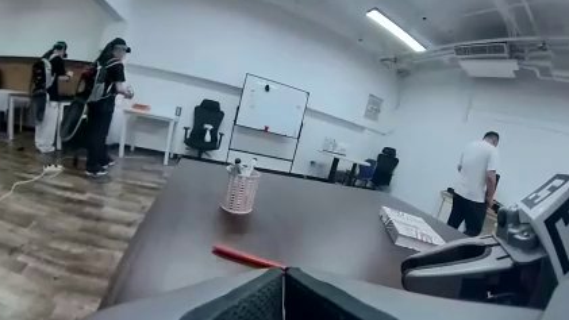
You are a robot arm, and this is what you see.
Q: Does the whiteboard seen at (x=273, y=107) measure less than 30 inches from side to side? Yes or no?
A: no
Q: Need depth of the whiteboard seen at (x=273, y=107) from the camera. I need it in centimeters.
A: around 348.2 centimeters
